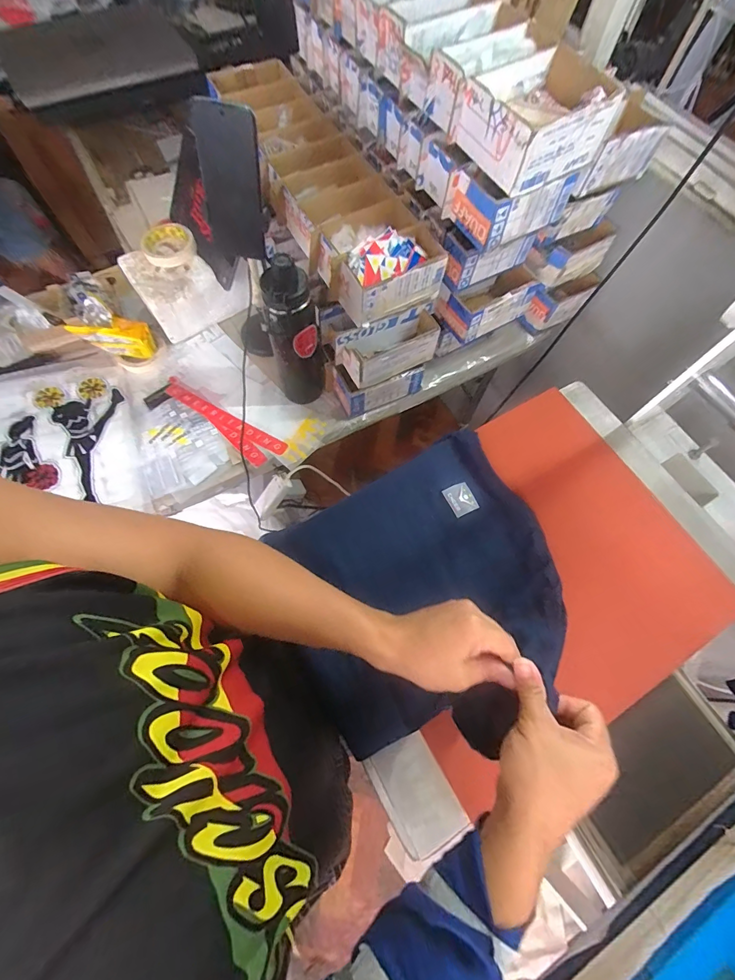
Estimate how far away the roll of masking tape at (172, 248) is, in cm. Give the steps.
Opposite edges: (141, 246), (196, 246)
Real size ≈ 10.5 cm
Apparent size = 196 − 141 = 55 px
Focal length ≈ 400 px
Distance from the camera = focal length × real size ÷ apparent size = 400 × 10.5 ÷ 55 = 76.4 cm
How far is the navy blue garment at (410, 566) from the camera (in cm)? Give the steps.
Opposite edges: (361, 489), (497, 759)
Real size ≈ 35.7 cm
Apparent size = √((497 − 361)² + (759 − 489)²) = 302 px
Distance from the camera = focal length × real size ÷ apparent size = 400 × 35.7 ÷ 302 = 47.3 cm
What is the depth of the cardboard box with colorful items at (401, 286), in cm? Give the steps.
Opposite edges: (338, 276), (443, 276)
Real size ≈ 16.7 cm
Apparent size = 443 − 338 = 105 px
Distance from the camera = focal length × real size ÷ apparent size = 400 × 16.7 ÷ 105 = 63.6 cm
